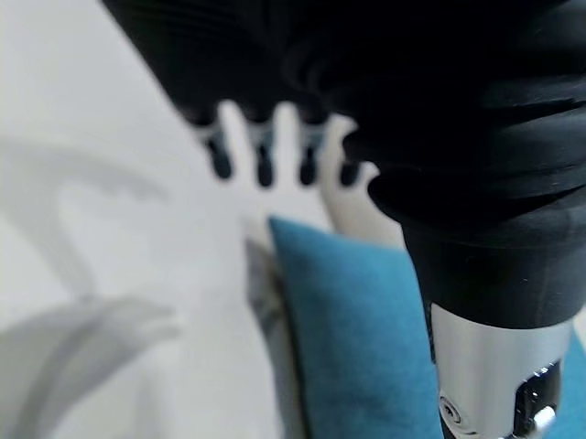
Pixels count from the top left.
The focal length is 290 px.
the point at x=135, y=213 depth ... 9.2 in
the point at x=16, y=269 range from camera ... 6.4 in
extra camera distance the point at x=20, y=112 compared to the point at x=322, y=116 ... 3.3 in
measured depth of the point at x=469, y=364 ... 3.4 in
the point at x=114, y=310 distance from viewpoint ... 7.5 in
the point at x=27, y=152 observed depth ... 7.6 in
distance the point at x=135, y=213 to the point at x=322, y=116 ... 7.3 in
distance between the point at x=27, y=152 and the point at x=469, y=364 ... 10.8 in
